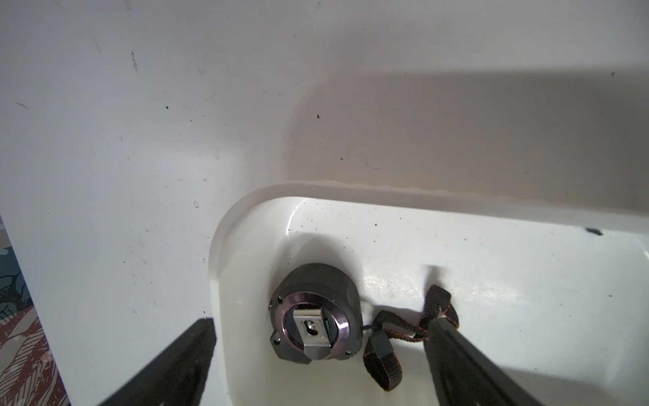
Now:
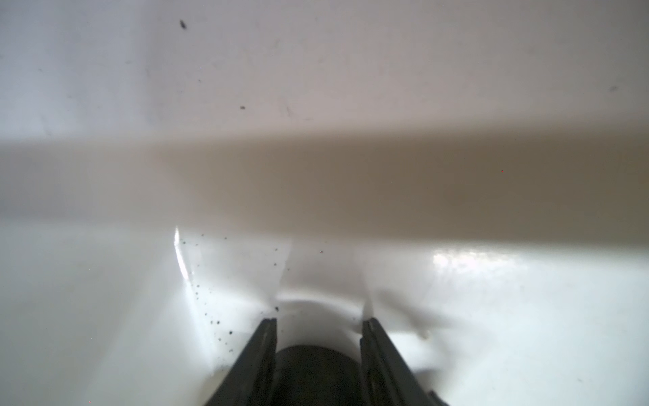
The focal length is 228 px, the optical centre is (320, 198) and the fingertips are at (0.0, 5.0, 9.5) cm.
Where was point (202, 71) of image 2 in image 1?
[324, 139]
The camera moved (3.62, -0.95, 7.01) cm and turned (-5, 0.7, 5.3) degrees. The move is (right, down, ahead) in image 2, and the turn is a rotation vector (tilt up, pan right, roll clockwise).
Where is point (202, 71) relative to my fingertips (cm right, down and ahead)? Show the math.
Same point in image 1: (324, 139)
Lens distortion: small
Without the rotation = (324, 139) rotated by (5, -0.7, -5.3) degrees = (315, 117)
Shift in x = 315 - 202 = 113 px
Pixels from centre = 315 - 320 = -5 px
Depth = (focal length * move right - pixels from centre * move ahead) / shift = (228 * 3.62 - (-5) * 7.01) / 113 = (825.36 - (-35.05)) / 113 = 860.41 / 113 = 7.6 cm
Right of the camera: about -3.9 cm
Down from the camera: about -4.0 cm
From the fingertips = (right, down, depth) - fingertips = (-3.9, -4.0, 7.6) - (0.0, 5.0, 9.5) = (-3.9, -9.0, -1.9) cm
Between the fingers? no
